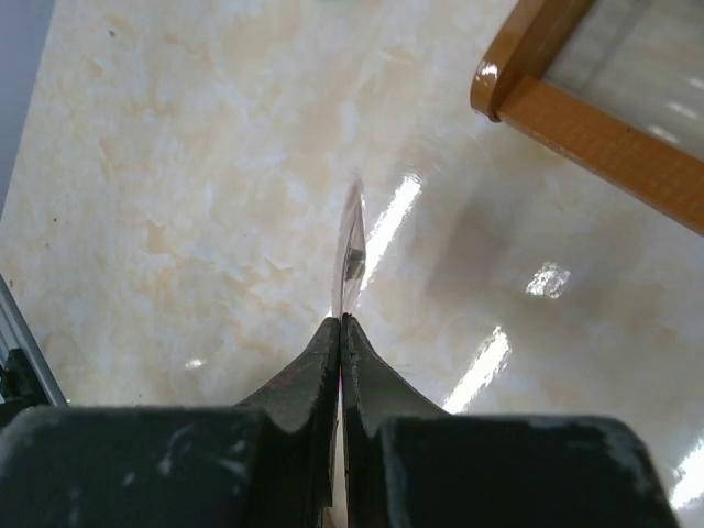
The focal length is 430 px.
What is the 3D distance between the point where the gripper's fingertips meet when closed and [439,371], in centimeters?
10.1

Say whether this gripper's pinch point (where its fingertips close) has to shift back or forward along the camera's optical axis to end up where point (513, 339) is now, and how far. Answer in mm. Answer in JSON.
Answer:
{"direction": "forward", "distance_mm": 59}

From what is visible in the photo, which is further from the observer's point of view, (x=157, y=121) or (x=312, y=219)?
(x=157, y=121)

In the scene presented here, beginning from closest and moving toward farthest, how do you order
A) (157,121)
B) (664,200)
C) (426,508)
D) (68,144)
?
1. (426,508)
2. (664,200)
3. (157,121)
4. (68,144)

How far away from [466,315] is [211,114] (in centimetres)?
24.8

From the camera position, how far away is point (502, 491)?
0.03 meters

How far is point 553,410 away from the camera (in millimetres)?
198

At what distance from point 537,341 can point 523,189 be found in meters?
0.07

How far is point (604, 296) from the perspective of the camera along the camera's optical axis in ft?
0.61

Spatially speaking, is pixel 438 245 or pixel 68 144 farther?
pixel 68 144

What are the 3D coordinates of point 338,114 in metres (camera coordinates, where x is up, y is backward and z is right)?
(0.094, -0.266, -0.008)

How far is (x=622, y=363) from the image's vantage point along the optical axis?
18.3cm

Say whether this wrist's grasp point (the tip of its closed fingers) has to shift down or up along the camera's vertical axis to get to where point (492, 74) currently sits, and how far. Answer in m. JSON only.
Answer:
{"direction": "up", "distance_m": 0.099}

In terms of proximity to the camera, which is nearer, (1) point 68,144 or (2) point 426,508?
(2) point 426,508

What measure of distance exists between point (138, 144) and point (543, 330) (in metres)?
0.37

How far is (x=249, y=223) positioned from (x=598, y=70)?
22.6 centimetres

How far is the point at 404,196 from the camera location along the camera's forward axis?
24.1 cm

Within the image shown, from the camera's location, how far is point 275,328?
0.969 ft

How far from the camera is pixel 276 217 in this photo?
295 millimetres

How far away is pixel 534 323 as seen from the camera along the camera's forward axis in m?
0.20

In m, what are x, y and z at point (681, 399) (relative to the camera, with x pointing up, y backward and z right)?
(-0.053, -0.171, 0.133)

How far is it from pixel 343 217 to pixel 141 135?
0.24 meters

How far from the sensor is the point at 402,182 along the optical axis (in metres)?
0.24

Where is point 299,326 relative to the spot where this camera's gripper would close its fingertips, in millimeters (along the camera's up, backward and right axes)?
(-18, -134, -30)

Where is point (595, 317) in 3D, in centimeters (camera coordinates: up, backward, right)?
(-2.2, -18.8, 10.7)

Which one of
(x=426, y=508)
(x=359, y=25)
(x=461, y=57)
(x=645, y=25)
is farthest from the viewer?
(x=359, y=25)

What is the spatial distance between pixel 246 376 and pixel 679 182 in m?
0.27
